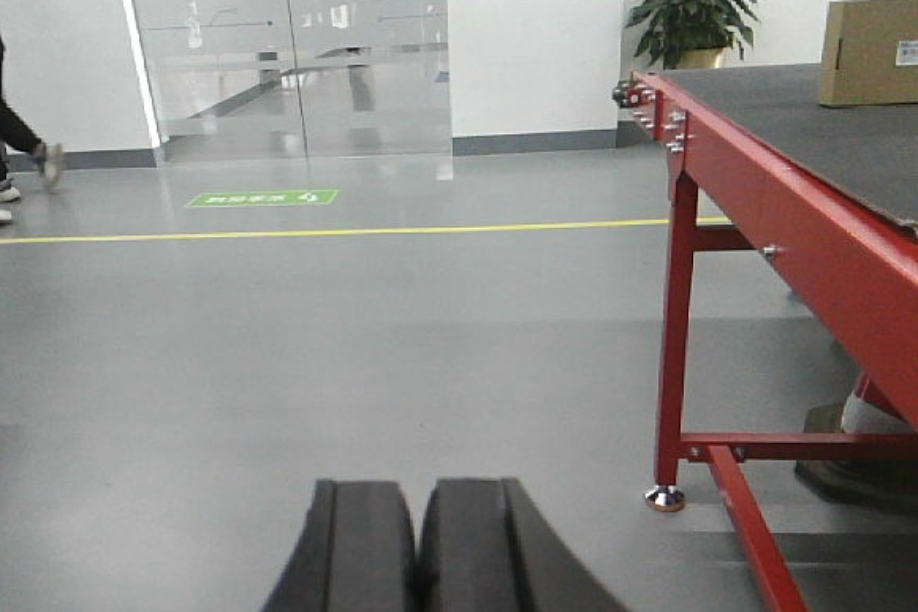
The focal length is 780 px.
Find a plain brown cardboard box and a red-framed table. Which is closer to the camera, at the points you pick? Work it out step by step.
Plain brown cardboard box: pixel (872, 49), depth ≈ 124.2 cm
Red-framed table: pixel (795, 204), depth ≈ 83.4 cm
Comparison: 83.4 < 124.2
Closer: red-framed table
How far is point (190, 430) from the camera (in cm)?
197.0
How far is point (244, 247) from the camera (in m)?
3.347
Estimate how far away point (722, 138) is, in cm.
113.3
